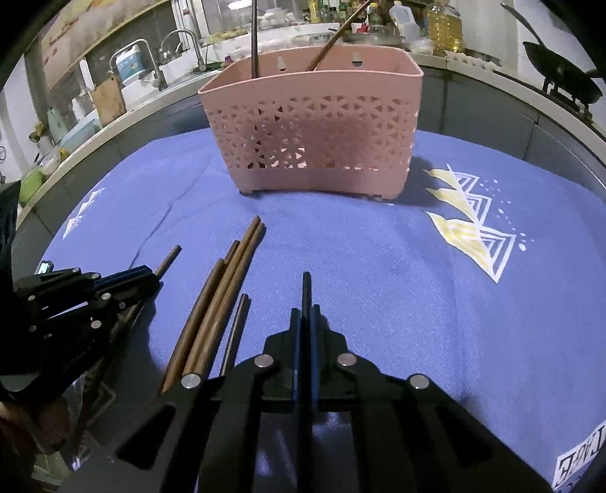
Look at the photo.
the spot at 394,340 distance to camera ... 11 cm
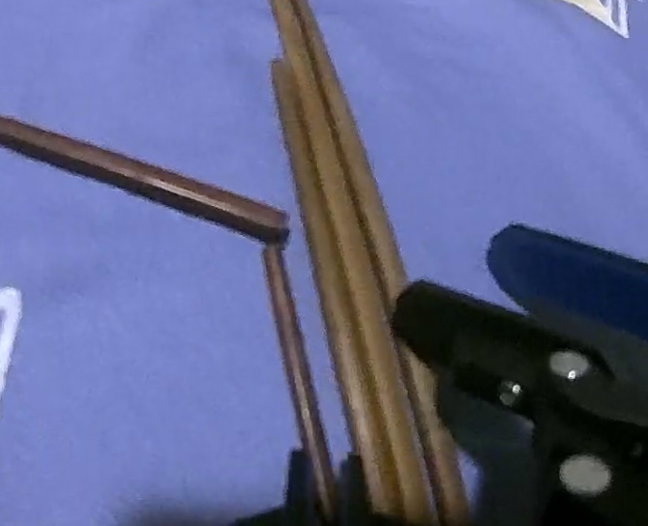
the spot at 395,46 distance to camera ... 20 cm
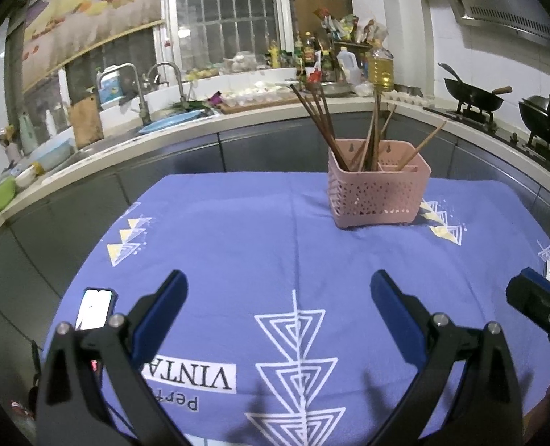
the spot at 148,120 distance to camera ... 86 cm
